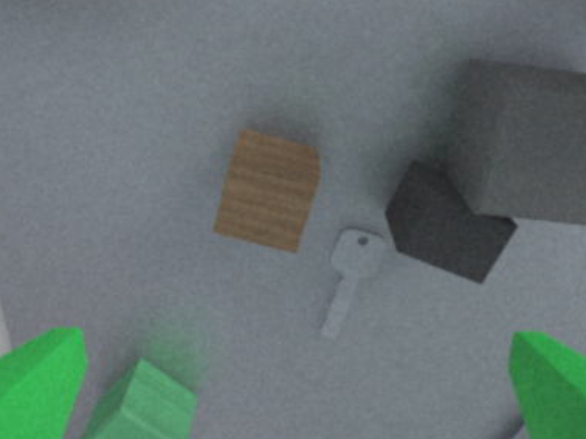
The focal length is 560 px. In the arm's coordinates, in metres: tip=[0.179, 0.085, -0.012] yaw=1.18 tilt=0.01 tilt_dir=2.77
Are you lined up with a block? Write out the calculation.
Block: pixel (268, 191)
Where the gripper would land: (300, 208)
Error right in the image: about -0.010 m
Error up in the image: about 0.006 m
Image right, in the arm's axes = (cos(yaw), sin(yaw)) = (cos(1.18), sin(1.18)) = (0.381, 0.925)
Image up, in the arm's axes = (-sin(yaw), cos(yaw)) = (-0.925, 0.381)
Move = error right * image right + error up * image up = -0.010 * (0.381, 0.925) + 0.006 * (-0.925, 0.381) = (-0.009, -0.007) m
Target = tip + move = (0.179, 0.085) + (-0.009, -0.007) = (0.170, 0.078) m
Distance to move = sqrt((-0.009)^2 + (-0.007)^2) = 0.011 m
Lined up (within 0.02 m)? 0.011 < 0.02, so yes
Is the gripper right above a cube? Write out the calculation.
Cube: pixel (541, 141)
Where the gripper would land: (300, 208)
Error right in the image: about 0.069 m
Error up in the image: about 0.026 m
Image right, in the arm's axes = (cos(yaw), sin(yaw)) = (cos(1.18), sin(1.18)) = (0.381, 0.925)
Image up, in the arm's axes = (-sin(yaw), cos(yaw)) = (-0.925, 0.381)
Move = error right * image right + error up * image up = 0.069 * (0.381, 0.925) + 0.026 * (-0.925, 0.381) = (0.002, 0.074) m
Target = tip + move = (0.179, 0.085) + (0.002, 0.074) = (0.181, 0.159) m
Distance to move = sqrt(0.002^2 + 0.074^2) = 0.074 m
Lined up (within 0.02 m)? 0.074 >= 0.02, so no
